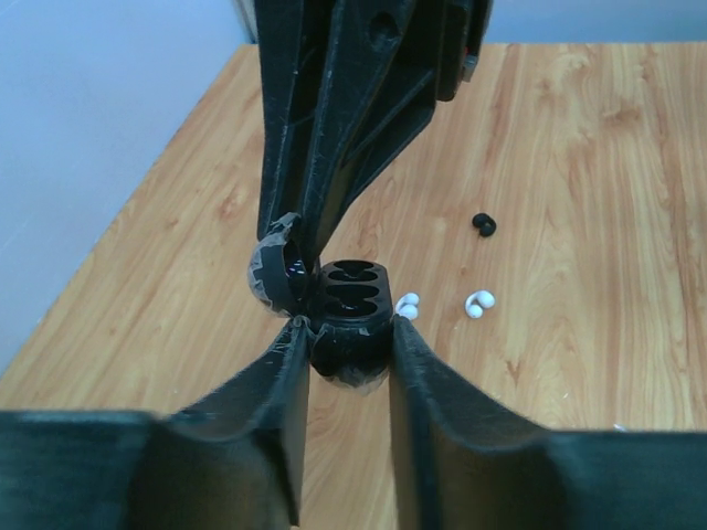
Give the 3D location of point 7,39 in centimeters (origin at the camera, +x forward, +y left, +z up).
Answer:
(46.2, 33.6, 21.9)

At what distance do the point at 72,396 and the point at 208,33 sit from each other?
1.853ft

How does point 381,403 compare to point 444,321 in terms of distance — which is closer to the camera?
point 381,403

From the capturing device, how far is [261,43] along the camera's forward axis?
13.8 centimetres

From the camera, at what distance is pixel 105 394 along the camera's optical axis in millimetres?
459

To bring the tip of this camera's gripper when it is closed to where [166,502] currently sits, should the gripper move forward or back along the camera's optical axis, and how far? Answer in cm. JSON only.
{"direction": "back", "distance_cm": 11.2}

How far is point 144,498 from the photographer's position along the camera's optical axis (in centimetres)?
3.3

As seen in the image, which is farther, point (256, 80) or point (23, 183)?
point (256, 80)

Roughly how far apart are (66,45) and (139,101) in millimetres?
116

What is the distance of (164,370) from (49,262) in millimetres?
199

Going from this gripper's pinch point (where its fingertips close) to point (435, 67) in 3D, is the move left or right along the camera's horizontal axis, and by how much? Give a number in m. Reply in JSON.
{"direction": "right", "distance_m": 0.028}

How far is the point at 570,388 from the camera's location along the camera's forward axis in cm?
38.8

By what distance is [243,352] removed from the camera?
0.46 metres

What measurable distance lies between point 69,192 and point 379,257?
364 millimetres

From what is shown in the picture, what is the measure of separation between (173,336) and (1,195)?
22.0 cm

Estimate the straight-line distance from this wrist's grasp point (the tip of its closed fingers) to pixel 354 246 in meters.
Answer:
0.37

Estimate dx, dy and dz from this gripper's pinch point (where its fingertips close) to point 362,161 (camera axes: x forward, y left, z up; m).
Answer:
(0.027, -0.004, 0.057)

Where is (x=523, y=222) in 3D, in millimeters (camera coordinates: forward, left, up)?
(496, -177, 44)

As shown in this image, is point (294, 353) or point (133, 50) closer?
point (294, 353)

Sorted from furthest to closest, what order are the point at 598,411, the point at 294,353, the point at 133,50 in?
1. the point at 133,50
2. the point at 598,411
3. the point at 294,353

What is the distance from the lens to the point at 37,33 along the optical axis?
19.28 inches

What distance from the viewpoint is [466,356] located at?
42.0 centimetres

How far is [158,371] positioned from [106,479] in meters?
0.47

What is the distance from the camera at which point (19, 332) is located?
1.673 ft

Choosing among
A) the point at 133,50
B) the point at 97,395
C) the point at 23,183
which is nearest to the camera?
the point at 97,395

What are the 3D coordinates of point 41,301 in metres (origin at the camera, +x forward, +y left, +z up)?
(0.530, 0.348, -0.041)

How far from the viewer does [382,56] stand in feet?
0.42
